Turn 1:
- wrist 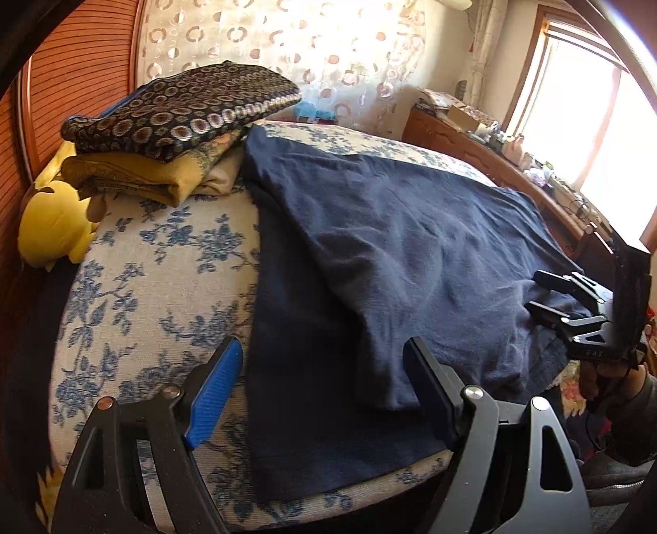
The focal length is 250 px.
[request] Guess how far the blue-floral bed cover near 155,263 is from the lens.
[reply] Roughly 13cm.
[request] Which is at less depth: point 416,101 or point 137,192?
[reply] Point 137,192.
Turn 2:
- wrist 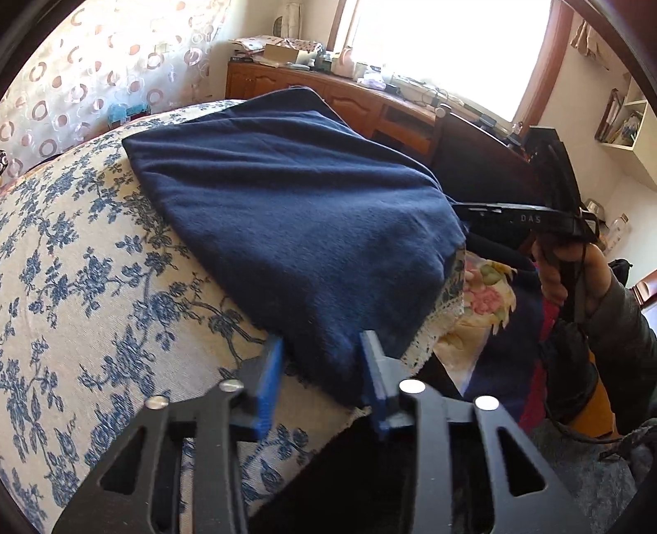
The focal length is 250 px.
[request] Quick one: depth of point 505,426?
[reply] Roughly 5cm.
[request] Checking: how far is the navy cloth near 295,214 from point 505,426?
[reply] Roughly 16cm.
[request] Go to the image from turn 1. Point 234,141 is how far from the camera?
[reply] Roughly 21cm.
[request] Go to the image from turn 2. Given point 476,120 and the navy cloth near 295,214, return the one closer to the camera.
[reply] The navy cloth near 295,214.
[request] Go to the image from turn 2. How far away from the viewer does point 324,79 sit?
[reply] Roughly 115cm.
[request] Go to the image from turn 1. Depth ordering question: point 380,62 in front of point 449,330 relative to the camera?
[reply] No.
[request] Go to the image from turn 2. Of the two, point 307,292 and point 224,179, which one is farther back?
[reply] Point 224,179.
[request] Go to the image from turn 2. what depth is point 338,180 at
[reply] Roughly 20cm.
